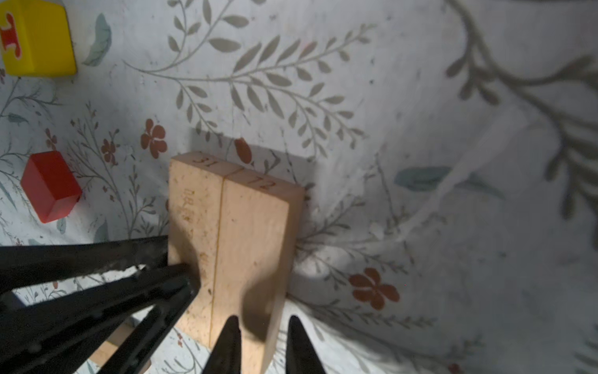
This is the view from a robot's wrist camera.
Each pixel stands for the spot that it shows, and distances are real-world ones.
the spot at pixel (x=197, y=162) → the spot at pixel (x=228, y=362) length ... 2.4 inches
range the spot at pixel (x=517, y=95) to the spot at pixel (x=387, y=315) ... 2.7 inches
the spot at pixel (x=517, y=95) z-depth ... 2.6 inches
